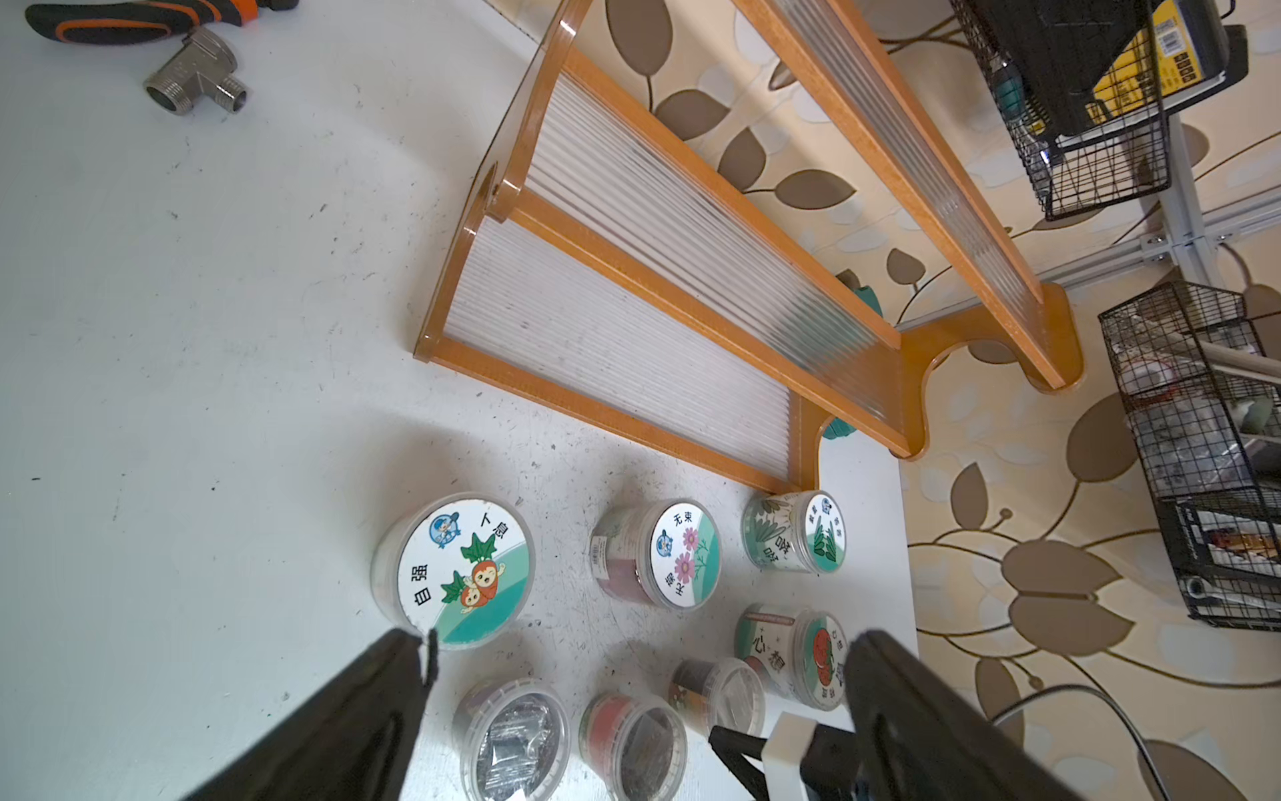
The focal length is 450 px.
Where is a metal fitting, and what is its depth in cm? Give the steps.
Location: (197, 71)
Opposite edges: (175, 114), (231, 53)
Size in pixels = √((231 − 175)² + (114 − 53)²) = 83 px
Physical size ≈ 5.5 cm
Depth = focal length × physical size / size in pixels = 450 × 5.5 / 83 = 29.8 cm
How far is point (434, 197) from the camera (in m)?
0.39
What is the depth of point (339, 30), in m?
0.38
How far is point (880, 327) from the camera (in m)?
0.52
